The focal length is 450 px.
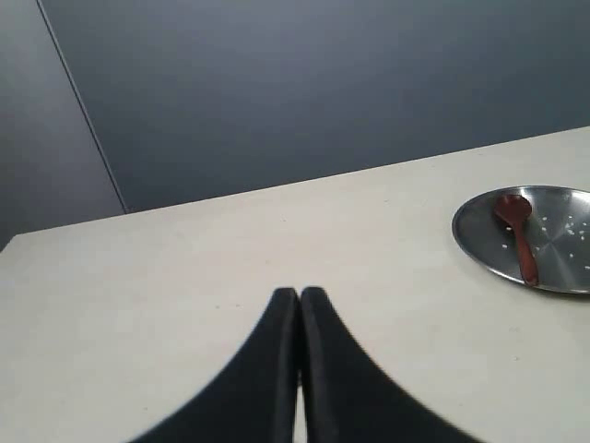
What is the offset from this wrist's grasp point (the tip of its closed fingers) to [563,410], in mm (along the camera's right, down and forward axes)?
(193, 119, 210)

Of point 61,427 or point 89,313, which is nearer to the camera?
point 61,427

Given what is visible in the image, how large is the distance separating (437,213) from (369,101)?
396 millimetres

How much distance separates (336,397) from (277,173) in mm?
903

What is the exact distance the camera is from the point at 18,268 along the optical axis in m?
0.63

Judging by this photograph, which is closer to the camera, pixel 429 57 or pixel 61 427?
pixel 61 427

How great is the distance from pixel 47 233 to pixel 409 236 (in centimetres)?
53.9

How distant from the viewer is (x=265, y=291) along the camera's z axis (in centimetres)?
49.9

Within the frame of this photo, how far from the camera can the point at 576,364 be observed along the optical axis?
36.1cm

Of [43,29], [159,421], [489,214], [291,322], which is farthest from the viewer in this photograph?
[43,29]

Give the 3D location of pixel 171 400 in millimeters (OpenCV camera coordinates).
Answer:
(-105, 170, 392)

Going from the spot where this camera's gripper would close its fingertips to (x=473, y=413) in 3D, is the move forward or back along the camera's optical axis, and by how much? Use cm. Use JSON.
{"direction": "forward", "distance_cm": 21.9}

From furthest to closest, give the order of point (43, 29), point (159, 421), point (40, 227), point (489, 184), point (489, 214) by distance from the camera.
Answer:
1. point (40, 227)
2. point (43, 29)
3. point (489, 184)
4. point (489, 214)
5. point (159, 421)

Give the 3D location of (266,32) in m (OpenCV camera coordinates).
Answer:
(-0.048, -0.307, 0.834)

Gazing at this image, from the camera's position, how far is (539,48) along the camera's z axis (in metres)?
0.90

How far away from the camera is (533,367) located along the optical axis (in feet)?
1.20

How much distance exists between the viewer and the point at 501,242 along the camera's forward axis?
1.644 ft

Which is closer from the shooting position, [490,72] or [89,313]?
[89,313]

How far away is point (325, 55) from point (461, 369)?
64.1cm

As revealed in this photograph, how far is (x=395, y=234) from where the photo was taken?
0.55m

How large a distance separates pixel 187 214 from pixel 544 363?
495mm

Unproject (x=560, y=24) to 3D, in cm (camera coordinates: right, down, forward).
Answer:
(51.6, -34.0, 88.4)

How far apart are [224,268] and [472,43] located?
0.66 m

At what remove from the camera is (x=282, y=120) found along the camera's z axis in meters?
0.91

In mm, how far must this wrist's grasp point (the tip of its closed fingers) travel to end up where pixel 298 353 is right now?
25

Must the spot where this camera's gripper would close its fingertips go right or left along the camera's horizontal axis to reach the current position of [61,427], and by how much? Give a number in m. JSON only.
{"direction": "left", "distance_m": 0.197}

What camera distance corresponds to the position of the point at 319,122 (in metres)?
0.92
